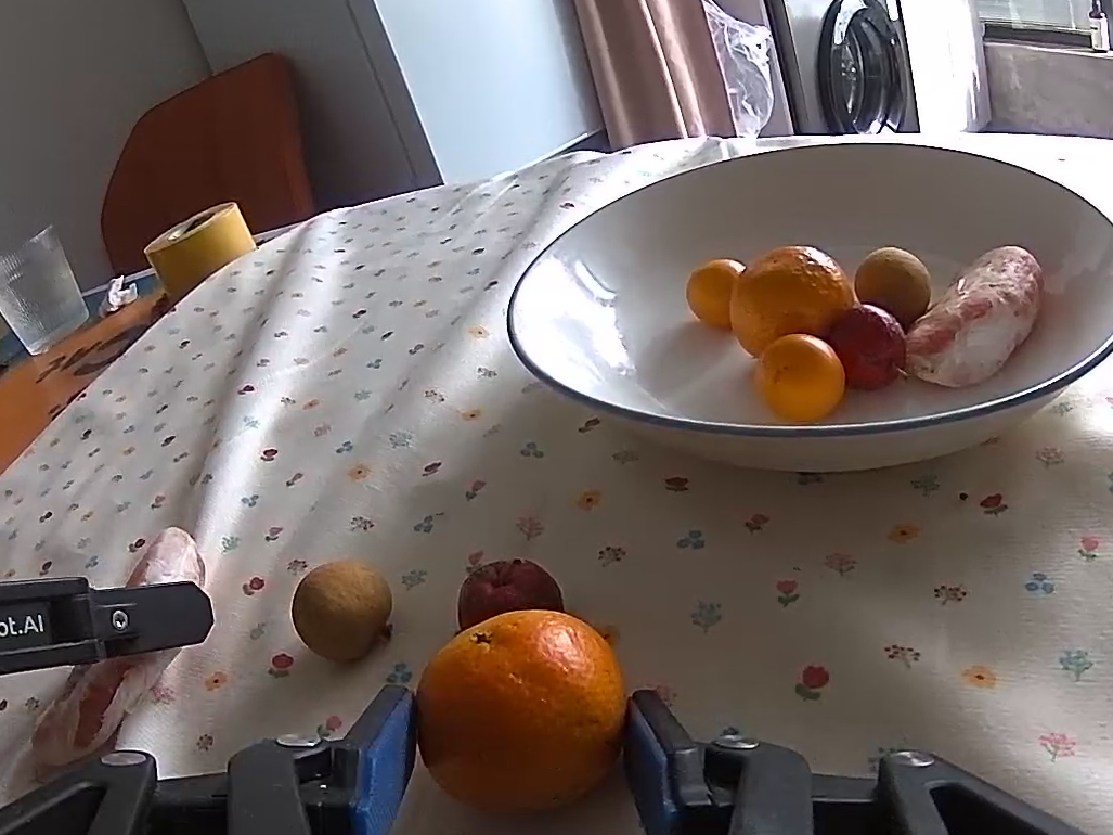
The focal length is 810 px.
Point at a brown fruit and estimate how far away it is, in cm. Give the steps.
Position in the image: (340, 606)
Edges: (341, 561), (341, 662)
Size in pixels = 662 − 561 = 101 px
Real size ≈ 2.7 cm
Depth = focal length × real size ÷ size in pixels = 810 × 2.7 ÷ 101 = 21.7 cm
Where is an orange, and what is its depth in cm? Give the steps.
Position in the image: (521, 704)
Edges: (417, 711), (624, 711)
Size in pixels = 624 − 417 = 207 px
Real size ≈ 3.4 cm
Depth = focal length × real size ÷ size in pixels = 810 × 3.4 ÷ 207 = 13.3 cm
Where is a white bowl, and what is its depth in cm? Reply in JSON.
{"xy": [599, 322], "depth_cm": 27.4}
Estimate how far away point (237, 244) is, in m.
0.551
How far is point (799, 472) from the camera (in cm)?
19.3
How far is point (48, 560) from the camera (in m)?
0.313
